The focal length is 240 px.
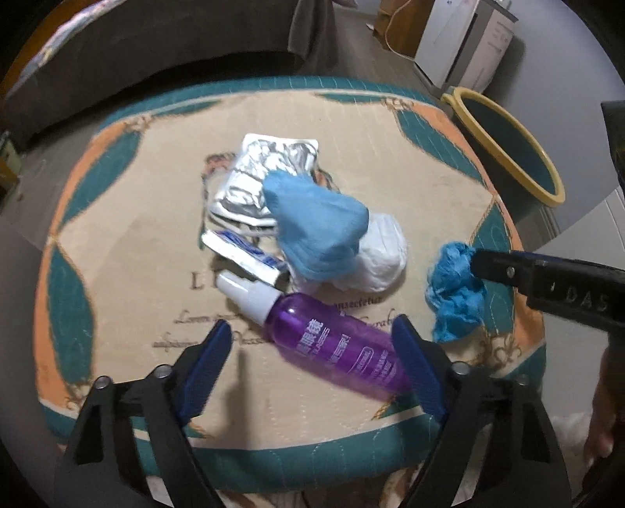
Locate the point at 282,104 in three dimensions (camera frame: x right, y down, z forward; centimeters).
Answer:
(-3.4, -17.2, 22.9)

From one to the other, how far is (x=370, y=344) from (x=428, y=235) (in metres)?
0.110

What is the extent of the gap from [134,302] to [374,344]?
0.160 meters

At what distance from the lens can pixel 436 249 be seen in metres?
0.173

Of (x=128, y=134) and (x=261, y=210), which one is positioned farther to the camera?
(x=128, y=134)

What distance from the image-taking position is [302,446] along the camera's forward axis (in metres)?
0.109

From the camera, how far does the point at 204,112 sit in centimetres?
21.5

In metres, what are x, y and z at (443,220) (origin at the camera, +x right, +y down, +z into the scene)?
(0.112, -0.033, 0.185)

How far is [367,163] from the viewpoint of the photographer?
0.674 ft

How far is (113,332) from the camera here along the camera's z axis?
0.403ft

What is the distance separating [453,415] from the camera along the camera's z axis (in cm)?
5.0

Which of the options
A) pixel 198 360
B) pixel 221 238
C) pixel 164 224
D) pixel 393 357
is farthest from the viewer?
pixel 164 224

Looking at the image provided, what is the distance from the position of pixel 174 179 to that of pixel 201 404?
18.6cm

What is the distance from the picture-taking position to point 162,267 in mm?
149

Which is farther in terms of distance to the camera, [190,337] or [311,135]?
[311,135]

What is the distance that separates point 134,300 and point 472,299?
0.761ft

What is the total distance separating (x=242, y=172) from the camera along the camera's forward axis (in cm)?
17.7

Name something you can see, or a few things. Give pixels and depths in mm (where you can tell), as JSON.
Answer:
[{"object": "silver foil pouch", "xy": [252, 176], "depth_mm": 175}, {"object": "light blue cloth", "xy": [316, 227], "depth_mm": 119}, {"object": "bed", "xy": [156, 47]}, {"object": "crumpled blue wad", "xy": [453, 297], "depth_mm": 138}, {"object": "quilted table", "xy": [129, 242], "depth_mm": 152}, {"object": "white cabinet", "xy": [469, 43]}]
